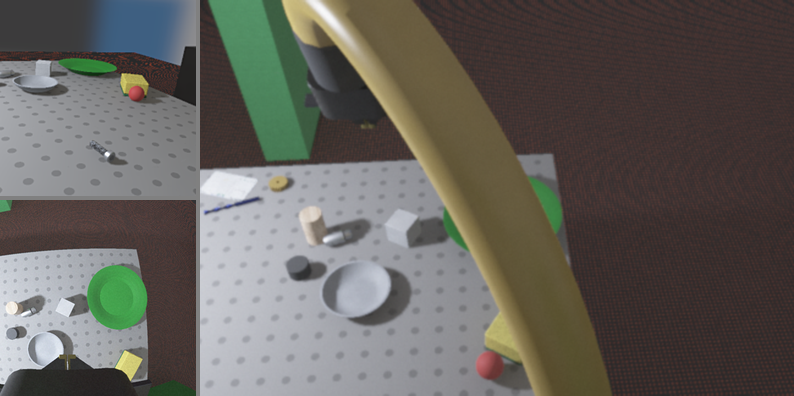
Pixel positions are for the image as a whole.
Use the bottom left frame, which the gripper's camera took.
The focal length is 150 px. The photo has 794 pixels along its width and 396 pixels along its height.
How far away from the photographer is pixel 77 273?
1.476ft

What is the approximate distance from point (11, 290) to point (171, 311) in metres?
1.429

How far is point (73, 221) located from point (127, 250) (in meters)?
1.034

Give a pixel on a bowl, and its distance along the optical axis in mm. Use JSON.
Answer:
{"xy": [44, 348], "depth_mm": 396}

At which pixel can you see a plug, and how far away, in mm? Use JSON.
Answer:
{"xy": [28, 311], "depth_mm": 385}

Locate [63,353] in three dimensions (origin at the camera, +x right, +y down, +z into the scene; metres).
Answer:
(-0.094, 0.161, 0.411)

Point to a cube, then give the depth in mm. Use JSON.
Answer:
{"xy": [65, 307], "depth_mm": 391}

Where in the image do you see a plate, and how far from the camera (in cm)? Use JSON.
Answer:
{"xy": [117, 297], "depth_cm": 46.3}

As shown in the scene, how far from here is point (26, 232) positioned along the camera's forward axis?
47.04 inches

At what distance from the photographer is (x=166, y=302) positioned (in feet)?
4.620

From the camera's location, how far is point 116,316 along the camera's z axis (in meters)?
0.454

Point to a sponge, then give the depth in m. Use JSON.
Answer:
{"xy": [128, 363], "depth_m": 0.412}

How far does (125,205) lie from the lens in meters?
1.470

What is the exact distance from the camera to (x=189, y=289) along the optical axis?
1.507 meters

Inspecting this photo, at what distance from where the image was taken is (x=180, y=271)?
150.6 centimetres

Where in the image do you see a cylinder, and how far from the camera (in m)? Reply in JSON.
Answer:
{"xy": [12, 333], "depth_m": 0.364}

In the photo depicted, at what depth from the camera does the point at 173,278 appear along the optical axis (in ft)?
4.813

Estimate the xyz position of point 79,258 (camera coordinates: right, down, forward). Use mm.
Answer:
(-55, -122, 457)

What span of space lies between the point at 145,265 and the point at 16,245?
3.960ft
